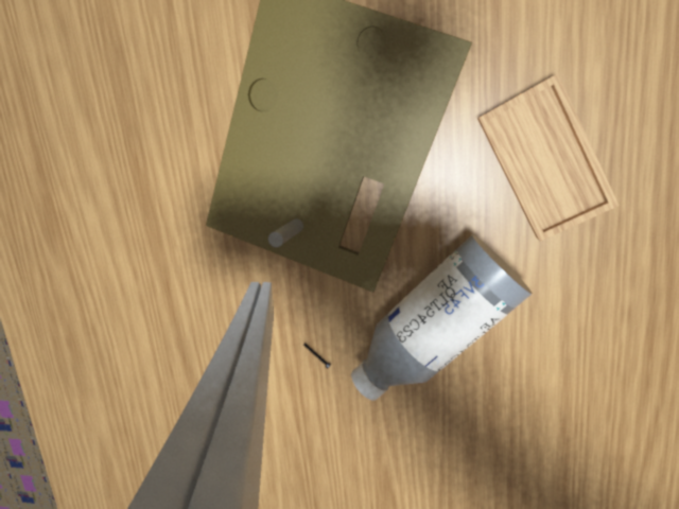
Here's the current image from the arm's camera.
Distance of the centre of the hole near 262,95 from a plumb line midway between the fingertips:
0.114 meters
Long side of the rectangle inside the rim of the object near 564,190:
0.090 meters
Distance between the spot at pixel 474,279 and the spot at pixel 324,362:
0.164 meters
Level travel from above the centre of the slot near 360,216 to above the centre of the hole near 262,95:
0.120 meters
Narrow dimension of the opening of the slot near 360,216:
0.018 meters
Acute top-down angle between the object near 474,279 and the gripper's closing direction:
50 degrees
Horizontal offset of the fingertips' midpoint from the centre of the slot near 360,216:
0.010 meters
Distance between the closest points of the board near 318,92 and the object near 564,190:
0.023 meters
